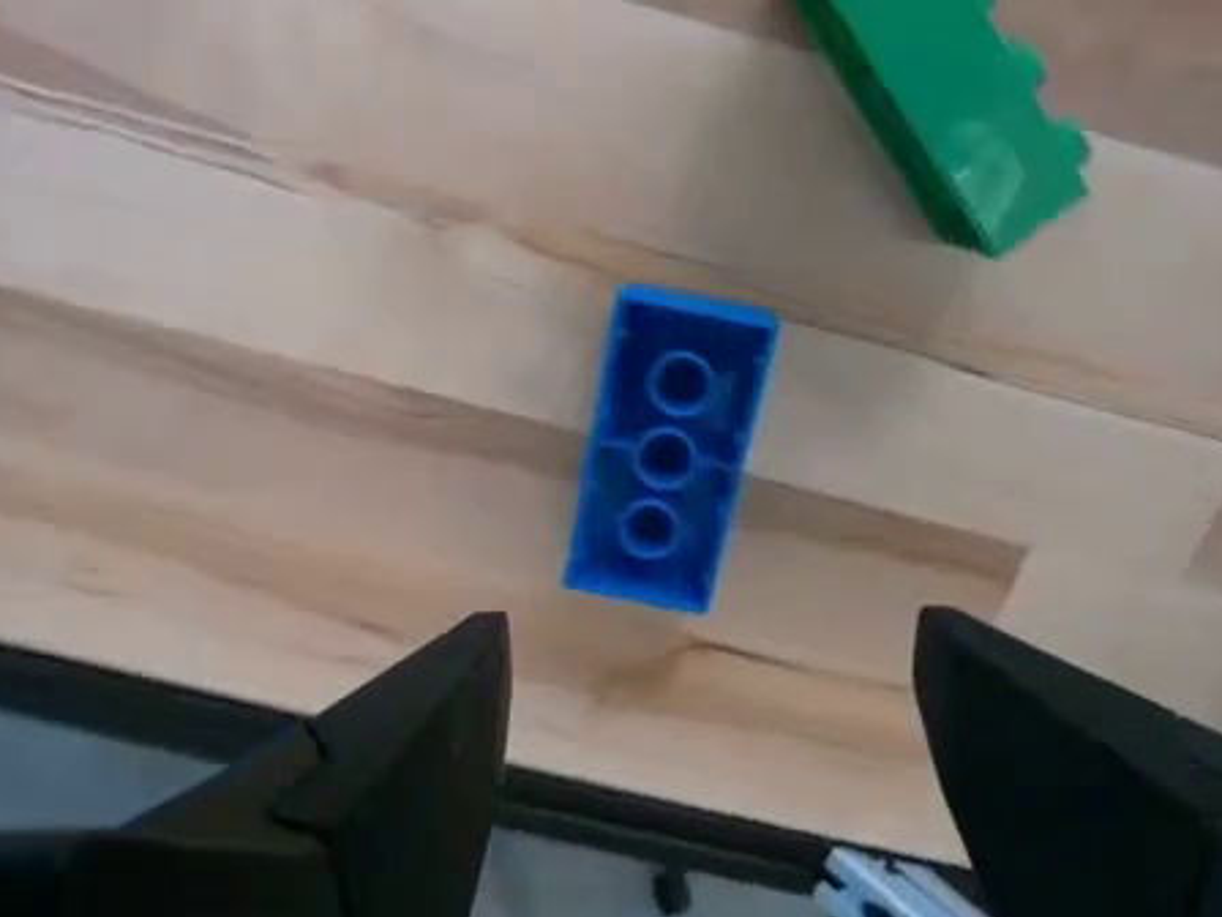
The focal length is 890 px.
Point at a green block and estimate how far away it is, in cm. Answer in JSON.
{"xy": [939, 80], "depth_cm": 14.9}
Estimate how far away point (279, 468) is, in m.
0.21
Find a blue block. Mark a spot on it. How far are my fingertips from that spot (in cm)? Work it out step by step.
Where the fingertips would meet: at (724, 643), depth ≈ 10.9 cm
Blue block: at (691, 342), depth ≈ 17.6 cm
Ahead = object depth - fingertip depth = 17.6 - 10.9 = 6.7 cm
Right of the fingertips ≈ 0.0 cm
Down from the fingertips ≈ -4.8 cm
Total distance = √(ahead² + right² + down²) = √(6.7² + 0.0² + (-4.8)²) = 8.2 cm
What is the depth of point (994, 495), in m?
0.20
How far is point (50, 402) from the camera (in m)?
0.20
